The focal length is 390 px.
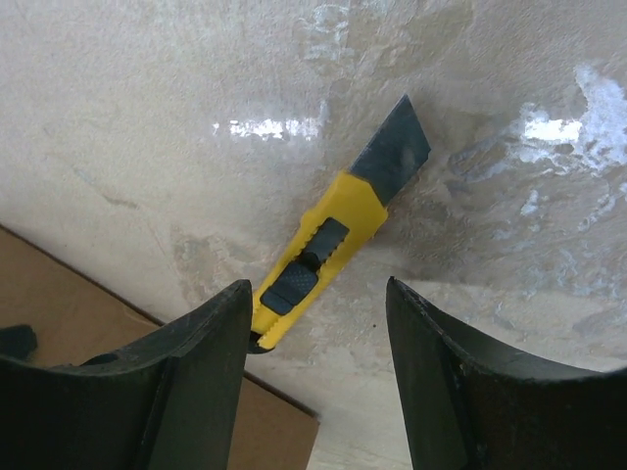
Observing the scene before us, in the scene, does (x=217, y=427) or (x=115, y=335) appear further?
(x=115, y=335)

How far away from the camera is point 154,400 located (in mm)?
64

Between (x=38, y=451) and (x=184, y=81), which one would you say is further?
(x=184, y=81)

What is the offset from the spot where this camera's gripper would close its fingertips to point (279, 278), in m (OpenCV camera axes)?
(-0.016, -0.002, 0.010)

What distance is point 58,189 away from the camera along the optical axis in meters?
0.186

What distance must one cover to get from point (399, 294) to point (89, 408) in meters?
0.093

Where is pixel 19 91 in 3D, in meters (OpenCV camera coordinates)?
(-0.124, -0.061, 0.156)

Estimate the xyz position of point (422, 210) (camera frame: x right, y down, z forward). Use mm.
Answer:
(36, -11, 136)

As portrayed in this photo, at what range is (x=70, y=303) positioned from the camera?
212mm

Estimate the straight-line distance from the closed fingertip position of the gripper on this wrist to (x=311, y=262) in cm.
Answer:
1.0

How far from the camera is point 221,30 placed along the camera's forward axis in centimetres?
11.9

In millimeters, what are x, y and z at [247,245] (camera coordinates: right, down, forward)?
(-33, 2, 171)

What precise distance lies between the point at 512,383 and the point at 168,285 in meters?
0.190

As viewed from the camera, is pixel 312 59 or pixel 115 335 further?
pixel 115 335

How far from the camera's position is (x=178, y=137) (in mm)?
147

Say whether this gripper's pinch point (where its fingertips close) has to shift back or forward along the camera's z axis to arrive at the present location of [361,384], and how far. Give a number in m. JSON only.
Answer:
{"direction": "forward", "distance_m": 0.060}

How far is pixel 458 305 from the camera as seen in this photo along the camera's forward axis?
0.157 metres

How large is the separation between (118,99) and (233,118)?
0.048 m

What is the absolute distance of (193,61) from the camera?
0.127 metres

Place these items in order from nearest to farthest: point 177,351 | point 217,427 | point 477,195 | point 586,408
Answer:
1. point 586,408
2. point 177,351
3. point 217,427
4. point 477,195

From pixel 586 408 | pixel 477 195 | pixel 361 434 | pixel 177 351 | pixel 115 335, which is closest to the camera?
pixel 586 408

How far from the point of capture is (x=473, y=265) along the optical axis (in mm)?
144

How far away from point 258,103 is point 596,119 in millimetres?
101

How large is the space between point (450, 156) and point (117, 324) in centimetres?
19.9

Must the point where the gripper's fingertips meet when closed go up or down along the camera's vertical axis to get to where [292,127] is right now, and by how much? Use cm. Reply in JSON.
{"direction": "up", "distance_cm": 5.6}

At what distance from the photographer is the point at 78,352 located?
201mm

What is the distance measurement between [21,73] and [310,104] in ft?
0.393
